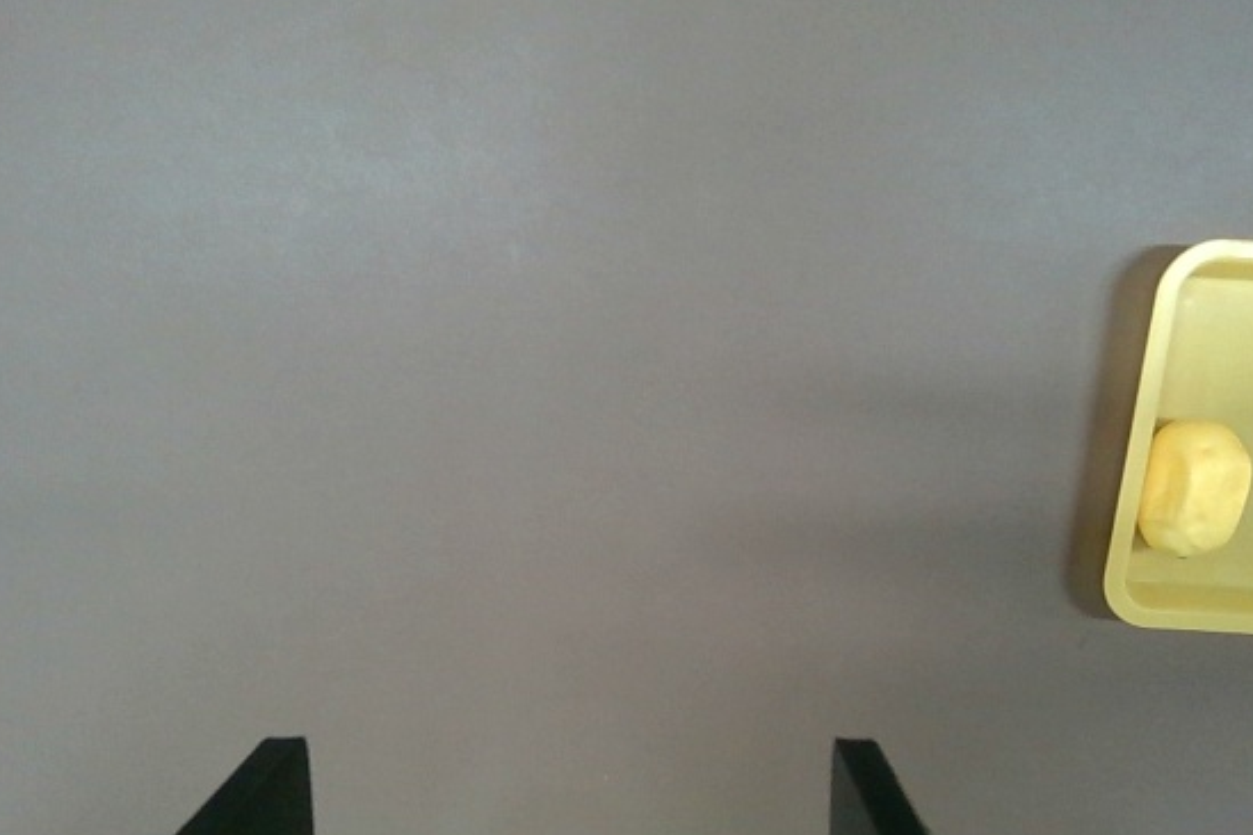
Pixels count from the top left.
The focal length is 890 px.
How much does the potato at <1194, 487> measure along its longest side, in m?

Approximately 0.089 m

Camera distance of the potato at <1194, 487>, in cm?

Approximately 56.5 cm

